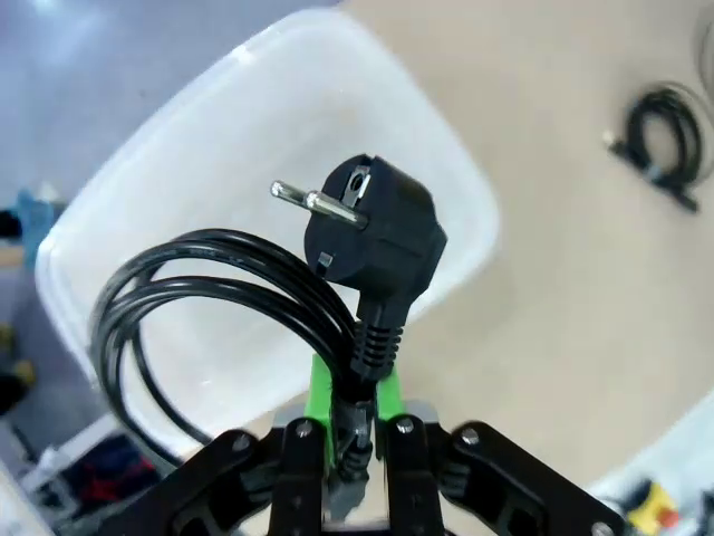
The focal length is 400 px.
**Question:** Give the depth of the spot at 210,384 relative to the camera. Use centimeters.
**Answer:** 37.4 centimeters

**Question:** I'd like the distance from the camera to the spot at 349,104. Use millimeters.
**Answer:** 329 millimeters

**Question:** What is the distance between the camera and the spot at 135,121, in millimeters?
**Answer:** 1236 millimeters

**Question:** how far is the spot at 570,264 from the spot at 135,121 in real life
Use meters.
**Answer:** 1.441 meters

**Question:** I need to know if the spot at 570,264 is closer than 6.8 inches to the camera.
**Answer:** no

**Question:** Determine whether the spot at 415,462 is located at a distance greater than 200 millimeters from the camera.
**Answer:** no

